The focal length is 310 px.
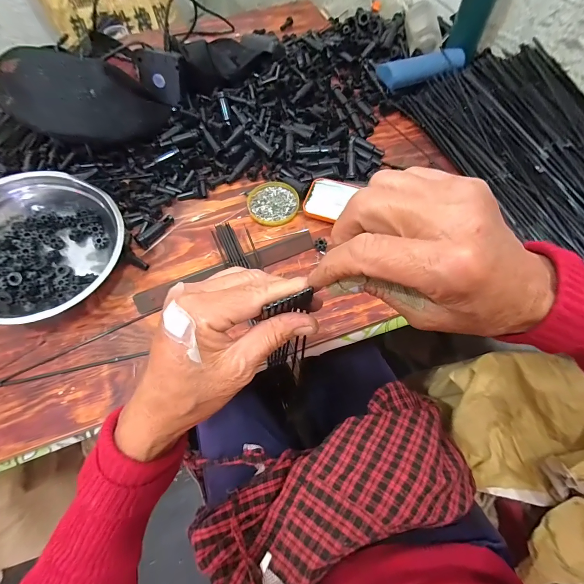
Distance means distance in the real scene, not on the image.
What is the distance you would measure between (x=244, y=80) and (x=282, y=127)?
0.15 m

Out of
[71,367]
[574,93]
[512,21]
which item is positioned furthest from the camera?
[512,21]

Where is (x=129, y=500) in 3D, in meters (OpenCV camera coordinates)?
(-0.098, 0.125, 0.184)

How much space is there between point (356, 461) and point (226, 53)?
72.8 centimetres

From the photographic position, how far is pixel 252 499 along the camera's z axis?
41.1 centimetres

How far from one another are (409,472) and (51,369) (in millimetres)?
472

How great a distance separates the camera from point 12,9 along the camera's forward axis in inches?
48.50

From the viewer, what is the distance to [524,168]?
19.89 inches

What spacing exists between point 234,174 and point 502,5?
0.62m

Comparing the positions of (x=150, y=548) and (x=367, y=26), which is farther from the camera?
(x=150, y=548)

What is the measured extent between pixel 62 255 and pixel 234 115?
37.3 centimetres

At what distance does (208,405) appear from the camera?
0.617 ft

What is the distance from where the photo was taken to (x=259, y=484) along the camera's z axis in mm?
417

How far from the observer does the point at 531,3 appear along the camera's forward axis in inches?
21.56

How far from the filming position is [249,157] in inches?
21.19

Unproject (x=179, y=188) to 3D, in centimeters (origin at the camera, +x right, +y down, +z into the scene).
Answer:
(-19.0, -17.6, 51.8)

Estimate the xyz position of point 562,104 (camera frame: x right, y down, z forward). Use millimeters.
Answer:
(453, -314, 511)

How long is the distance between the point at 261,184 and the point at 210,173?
0.302 ft

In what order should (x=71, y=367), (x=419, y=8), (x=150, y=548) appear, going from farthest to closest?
(x=150, y=548)
(x=419, y=8)
(x=71, y=367)

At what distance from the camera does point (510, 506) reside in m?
0.61

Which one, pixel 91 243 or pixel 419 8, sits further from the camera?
pixel 419 8

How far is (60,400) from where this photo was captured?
377 millimetres

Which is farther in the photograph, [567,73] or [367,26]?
[367,26]
